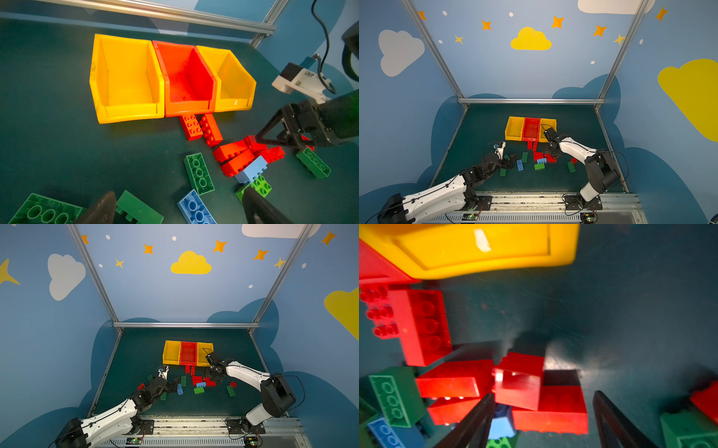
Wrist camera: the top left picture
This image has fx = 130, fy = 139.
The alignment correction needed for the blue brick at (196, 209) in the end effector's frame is 32 mm to the right and 113 mm down.
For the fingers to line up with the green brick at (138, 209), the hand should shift 48 mm to the left.
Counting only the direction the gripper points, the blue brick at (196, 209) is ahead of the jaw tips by 56 mm.
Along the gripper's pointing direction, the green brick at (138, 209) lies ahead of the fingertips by 38 mm.
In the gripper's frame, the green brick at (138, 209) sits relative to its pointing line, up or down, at 81 mm down.
